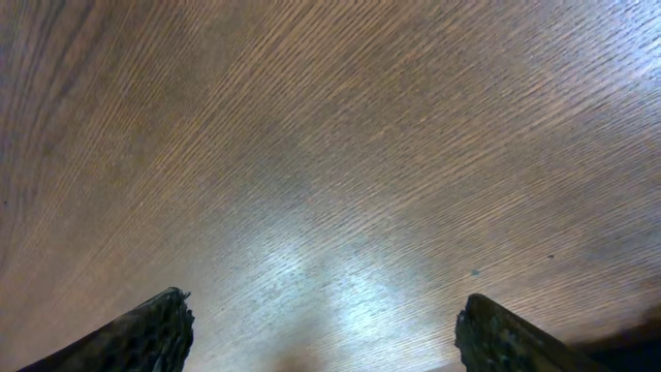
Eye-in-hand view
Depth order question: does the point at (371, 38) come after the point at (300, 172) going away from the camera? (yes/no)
No
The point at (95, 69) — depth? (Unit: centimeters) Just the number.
18.7
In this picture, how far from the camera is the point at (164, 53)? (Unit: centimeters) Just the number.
17.2
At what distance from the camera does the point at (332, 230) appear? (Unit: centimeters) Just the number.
20.3
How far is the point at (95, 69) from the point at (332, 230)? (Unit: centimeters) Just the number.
16.4
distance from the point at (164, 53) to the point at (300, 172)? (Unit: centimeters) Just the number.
9.3
